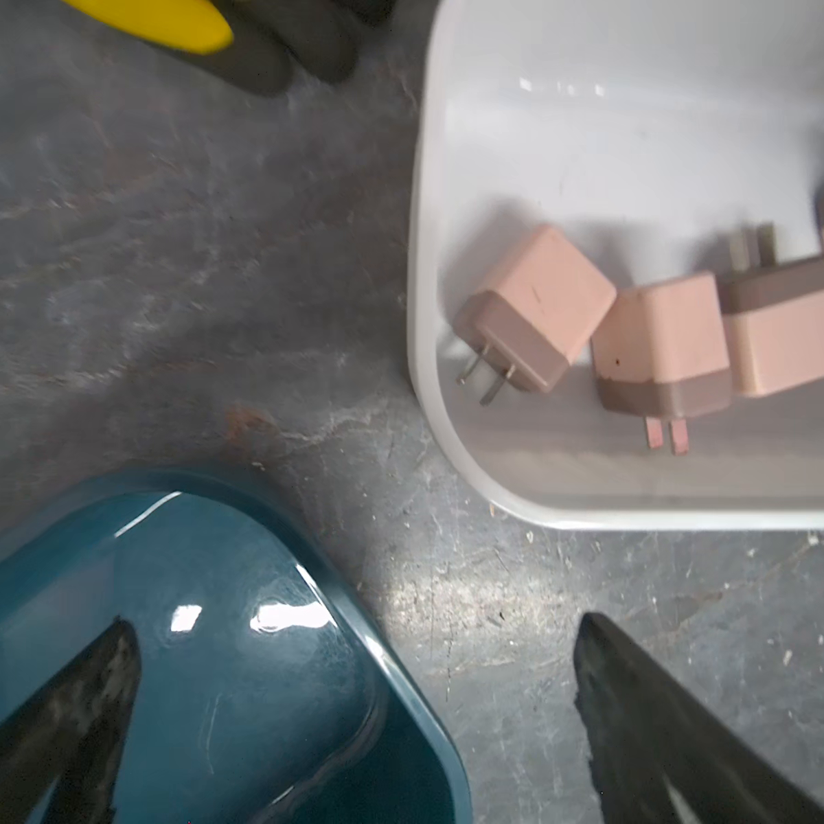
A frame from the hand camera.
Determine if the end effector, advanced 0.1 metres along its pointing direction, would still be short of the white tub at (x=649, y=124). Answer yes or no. yes
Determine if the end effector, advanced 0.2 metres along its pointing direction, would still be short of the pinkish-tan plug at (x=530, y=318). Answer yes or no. no
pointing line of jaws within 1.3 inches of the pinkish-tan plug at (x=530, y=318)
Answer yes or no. no
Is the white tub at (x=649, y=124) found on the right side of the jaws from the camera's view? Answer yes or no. yes
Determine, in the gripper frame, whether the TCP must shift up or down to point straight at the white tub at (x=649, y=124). up
